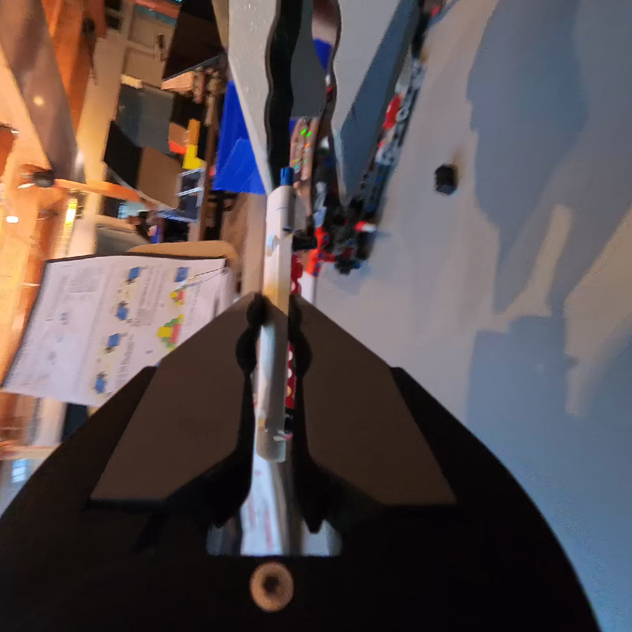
Q: How far is the counter @ [595, 226] from where the picture was taken, in centimetres? Just the number.
A: 16.9
Q: In this picture, how far from the camera is the spot at pixel [453, 68], in centimetres? Just the number.
A: 27.1
Q: Depth of the spot at pixel [251, 124] from the viewer, in centimetres? Just the number.
A: 15.4
Q: For this image, determine the depth of the white Lego panel @ [276, 268]. [centimetres] Just the number.
A: 13.0
Q: The spot at pixel [522, 328] and the spot at pixel [621, 331]: which one is nearer to the camera?
A: spot at pixel [621, 331]
Q: The spot at pixel [206, 482] closer than 4.1 cm to the lens?
A: Nope.
Q: I'd like to know the distance between the counter @ [595, 226] and the white Lego panel @ [276, 268]. [centimetres] Just the number.
A: 13.6
